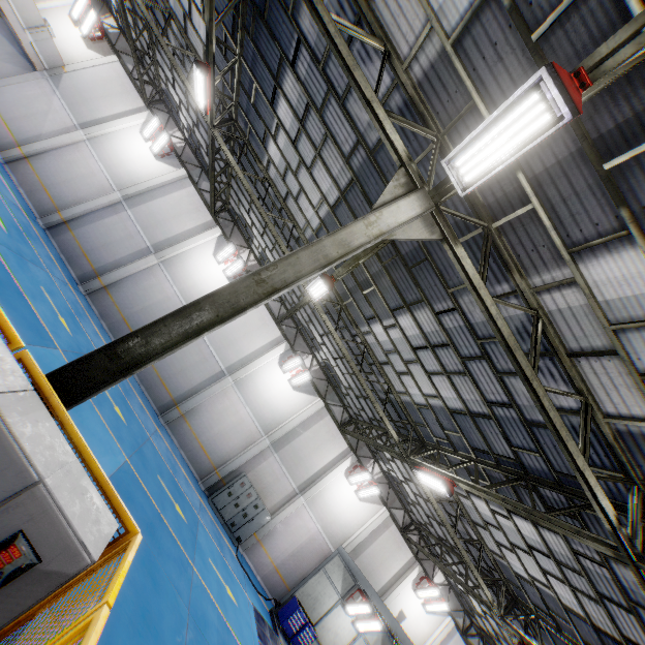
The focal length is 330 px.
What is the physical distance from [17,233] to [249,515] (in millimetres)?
16567

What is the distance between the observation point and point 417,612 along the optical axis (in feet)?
66.5

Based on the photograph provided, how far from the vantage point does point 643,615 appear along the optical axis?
8309 mm

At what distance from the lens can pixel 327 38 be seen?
19.1 feet

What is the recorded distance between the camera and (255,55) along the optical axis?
9.90 metres

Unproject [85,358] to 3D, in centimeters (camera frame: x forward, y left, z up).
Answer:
(382, 276, -41)

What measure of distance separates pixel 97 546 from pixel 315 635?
18724mm

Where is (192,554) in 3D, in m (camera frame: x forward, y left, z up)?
(10.99, 4.32, -7.72)

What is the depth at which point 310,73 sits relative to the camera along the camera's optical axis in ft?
27.4

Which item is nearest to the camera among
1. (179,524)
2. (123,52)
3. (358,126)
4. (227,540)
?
(358,126)

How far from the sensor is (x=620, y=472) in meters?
6.75

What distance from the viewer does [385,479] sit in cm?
2094

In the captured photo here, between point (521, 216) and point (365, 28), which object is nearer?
point (521, 216)

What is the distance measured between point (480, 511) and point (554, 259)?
11117 mm

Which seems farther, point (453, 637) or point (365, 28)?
point (453, 637)

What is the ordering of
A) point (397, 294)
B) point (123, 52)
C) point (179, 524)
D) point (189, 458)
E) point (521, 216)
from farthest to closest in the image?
point (123, 52) > point (189, 458) > point (179, 524) > point (397, 294) > point (521, 216)

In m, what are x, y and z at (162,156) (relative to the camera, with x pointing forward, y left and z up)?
(19.50, 9.49, 9.85)

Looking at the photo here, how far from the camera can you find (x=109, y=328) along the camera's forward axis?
17.4 metres

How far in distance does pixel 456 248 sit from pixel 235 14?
984 centimetres

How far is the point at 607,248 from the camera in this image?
197 inches

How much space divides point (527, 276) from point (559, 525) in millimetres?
5695

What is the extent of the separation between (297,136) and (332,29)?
4.49m

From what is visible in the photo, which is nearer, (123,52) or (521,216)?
(521,216)
